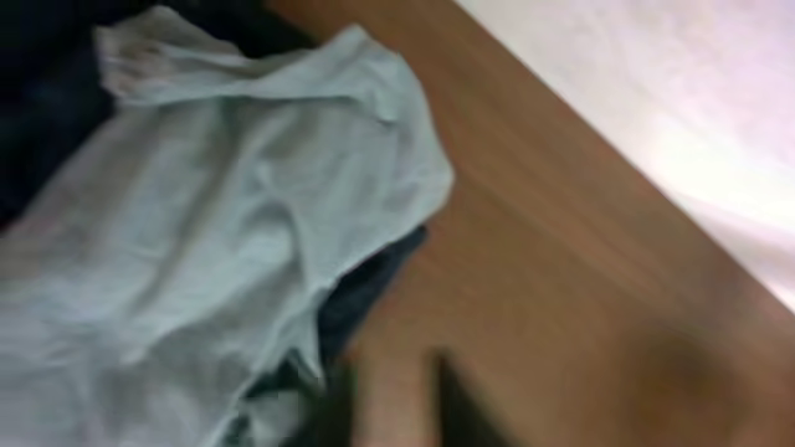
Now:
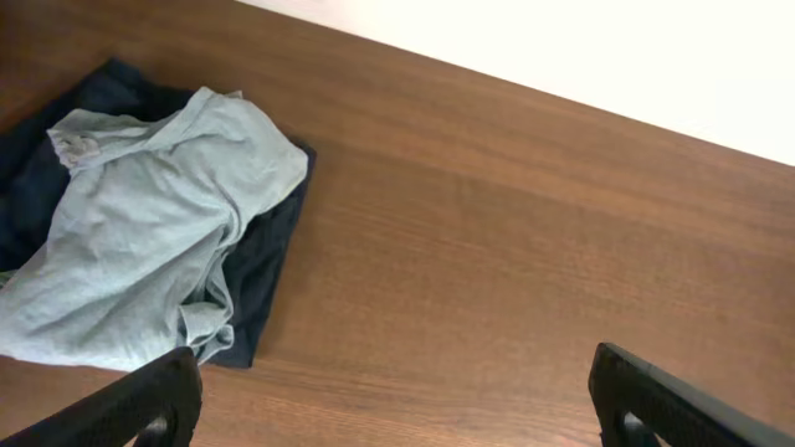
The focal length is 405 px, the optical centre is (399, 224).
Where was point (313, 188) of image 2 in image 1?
hidden
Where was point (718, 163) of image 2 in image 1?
[754, 294]
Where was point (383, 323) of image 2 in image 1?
hidden
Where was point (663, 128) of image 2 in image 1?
[725, 247]
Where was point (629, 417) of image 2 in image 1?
on the gripper
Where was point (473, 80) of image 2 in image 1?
[595, 140]
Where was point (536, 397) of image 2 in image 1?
out of view
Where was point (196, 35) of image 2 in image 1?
out of view
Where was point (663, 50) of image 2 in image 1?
out of view
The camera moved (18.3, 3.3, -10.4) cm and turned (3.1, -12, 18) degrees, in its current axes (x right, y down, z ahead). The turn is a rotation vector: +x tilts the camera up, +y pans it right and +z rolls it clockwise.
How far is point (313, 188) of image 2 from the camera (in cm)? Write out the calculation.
Match in image 1: hidden, so can't triangulate
Depth by eye ≈ 44.8 cm
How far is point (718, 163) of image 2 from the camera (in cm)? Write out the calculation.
Match in image 1: (754, 294)
Lens distortion: small
With the camera's turn undone = (754, 294) rotated by (-3.1, 12, -18) degrees = (952, 178)
Disparity in x = 952 − 718 = 234 px
Pixels from centre = 952 − 399 = 553 px
Depth = (focal length × move right − pixels from centre × move ahead) ÷ disparity = (405 × 18.3 − 553 × (-10.4)) ÷ 234 = (7411.5 − (-5751.2)) ÷ 234 = 13162.7 ÷ 234 = 56.3 cm
